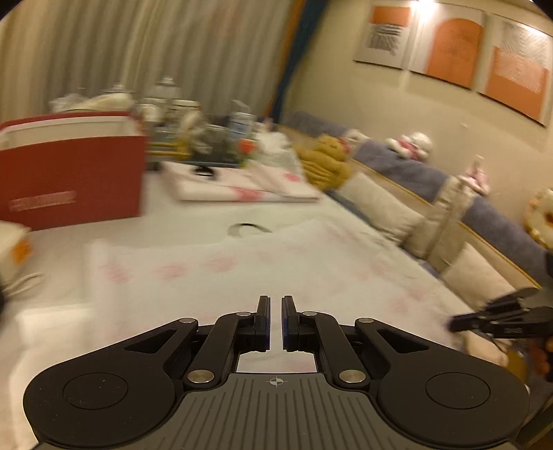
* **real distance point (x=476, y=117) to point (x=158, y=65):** 2337 mm
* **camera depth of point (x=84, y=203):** 237 mm
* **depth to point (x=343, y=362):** 64 mm
